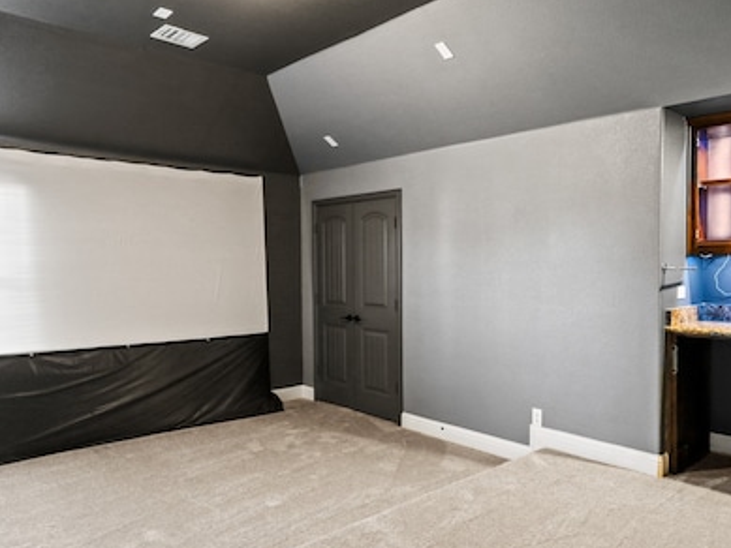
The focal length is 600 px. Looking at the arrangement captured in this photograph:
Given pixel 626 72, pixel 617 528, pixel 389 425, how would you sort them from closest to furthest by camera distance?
pixel 617 528
pixel 626 72
pixel 389 425

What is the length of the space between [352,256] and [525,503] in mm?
3073

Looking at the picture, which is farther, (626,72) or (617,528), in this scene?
(626,72)

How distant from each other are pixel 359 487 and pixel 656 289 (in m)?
2.17

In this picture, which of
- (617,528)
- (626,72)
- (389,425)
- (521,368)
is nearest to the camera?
(617,528)

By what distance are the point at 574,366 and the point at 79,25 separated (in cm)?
371

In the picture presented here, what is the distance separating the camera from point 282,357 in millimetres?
6173

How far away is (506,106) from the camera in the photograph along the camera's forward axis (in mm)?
3972

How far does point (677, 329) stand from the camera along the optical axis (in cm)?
346

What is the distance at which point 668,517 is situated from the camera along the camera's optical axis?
291 cm

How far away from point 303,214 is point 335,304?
3.38 feet

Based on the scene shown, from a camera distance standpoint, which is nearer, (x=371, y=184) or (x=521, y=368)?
(x=521, y=368)

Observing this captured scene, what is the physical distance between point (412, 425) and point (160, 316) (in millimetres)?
2322

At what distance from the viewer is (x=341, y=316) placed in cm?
584

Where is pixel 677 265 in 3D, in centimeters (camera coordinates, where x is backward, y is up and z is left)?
(-362, 5, -195)

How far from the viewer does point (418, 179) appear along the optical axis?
4.97 m

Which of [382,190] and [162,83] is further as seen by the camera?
[382,190]

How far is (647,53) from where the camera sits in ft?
10.3

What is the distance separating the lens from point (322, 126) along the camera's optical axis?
16.9ft

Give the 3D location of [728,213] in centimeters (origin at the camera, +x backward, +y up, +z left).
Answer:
(-388, 41, -243)

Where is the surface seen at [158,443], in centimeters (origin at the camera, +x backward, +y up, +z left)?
(-479, -133, 160)

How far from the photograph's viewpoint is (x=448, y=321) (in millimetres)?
4743

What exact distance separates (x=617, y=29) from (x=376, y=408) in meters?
3.62
